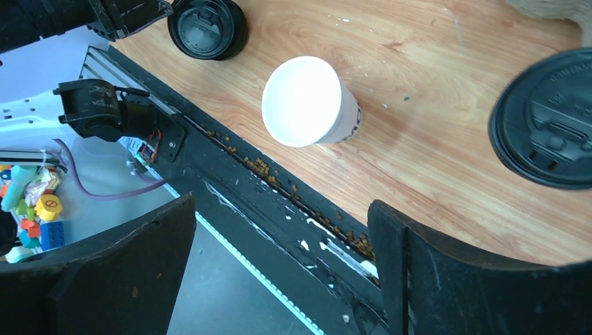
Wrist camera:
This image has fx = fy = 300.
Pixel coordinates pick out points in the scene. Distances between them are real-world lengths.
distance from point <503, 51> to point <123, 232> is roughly 0.36 metres
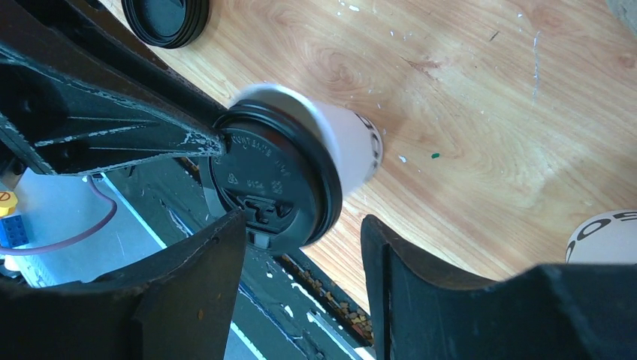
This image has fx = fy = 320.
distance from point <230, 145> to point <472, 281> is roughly 0.13 metres
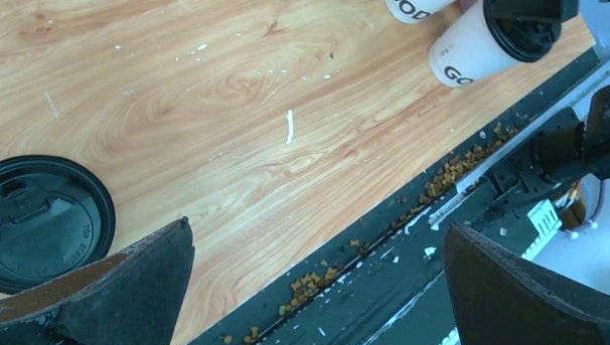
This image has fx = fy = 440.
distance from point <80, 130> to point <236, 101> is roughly 0.13 metres
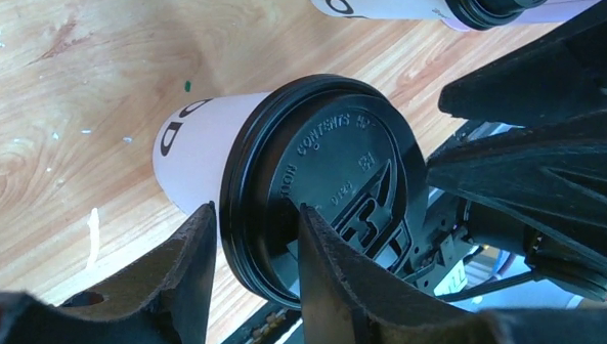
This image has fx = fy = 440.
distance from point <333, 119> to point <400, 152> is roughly 0.04 metres
